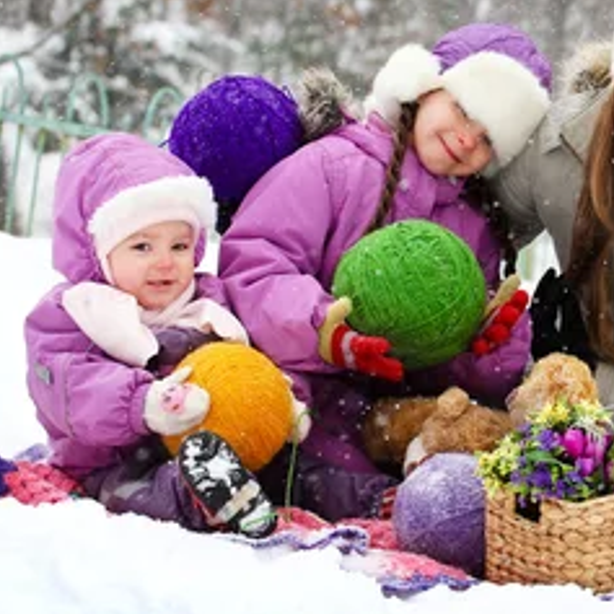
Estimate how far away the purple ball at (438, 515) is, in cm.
361.9
